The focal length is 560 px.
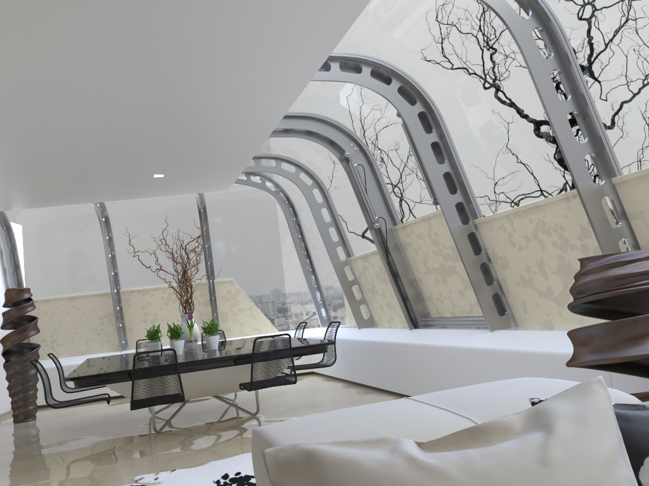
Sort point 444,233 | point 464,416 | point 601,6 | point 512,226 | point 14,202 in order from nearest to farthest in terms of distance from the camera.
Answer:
1. point 464,416
2. point 601,6
3. point 512,226
4. point 444,233
5. point 14,202

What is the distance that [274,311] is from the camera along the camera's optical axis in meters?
9.71

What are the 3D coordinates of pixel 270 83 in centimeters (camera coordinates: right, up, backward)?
(-42, 126, -443)

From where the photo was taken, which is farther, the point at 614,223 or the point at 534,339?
the point at 534,339

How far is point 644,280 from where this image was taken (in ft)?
8.46

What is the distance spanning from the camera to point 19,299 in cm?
771

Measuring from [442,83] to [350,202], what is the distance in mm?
2798

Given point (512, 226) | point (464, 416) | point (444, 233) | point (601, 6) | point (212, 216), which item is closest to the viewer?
point (464, 416)

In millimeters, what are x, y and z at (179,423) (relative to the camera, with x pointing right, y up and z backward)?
(-1621, -2009, -6262)

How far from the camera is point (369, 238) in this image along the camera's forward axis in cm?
727

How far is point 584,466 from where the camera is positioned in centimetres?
81

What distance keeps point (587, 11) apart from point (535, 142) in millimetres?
1007

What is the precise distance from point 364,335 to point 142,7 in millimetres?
5129

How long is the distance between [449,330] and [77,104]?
399 centimetres

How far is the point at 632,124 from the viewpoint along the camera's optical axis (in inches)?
135

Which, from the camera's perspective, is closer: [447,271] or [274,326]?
[447,271]

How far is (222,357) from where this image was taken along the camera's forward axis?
204 inches

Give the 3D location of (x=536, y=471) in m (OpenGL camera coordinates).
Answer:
(0.30, -0.33, -0.80)

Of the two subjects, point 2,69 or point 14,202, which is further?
point 14,202

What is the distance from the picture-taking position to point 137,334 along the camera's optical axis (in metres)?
9.43

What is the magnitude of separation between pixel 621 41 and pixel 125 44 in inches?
119

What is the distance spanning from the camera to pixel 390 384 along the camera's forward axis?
647cm

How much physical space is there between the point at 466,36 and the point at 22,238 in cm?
775
